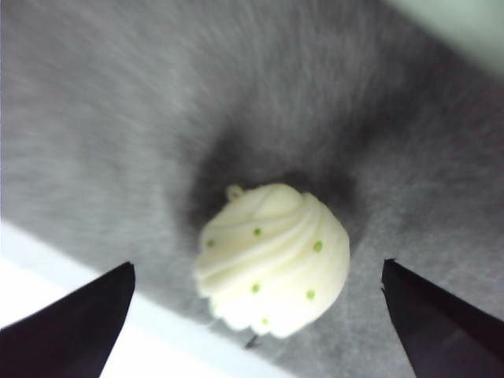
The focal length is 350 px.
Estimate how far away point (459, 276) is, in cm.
14.7
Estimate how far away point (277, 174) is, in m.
0.138
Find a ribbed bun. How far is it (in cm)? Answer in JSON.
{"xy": [272, 258], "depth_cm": 12.0}
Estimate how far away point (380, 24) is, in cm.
12.0
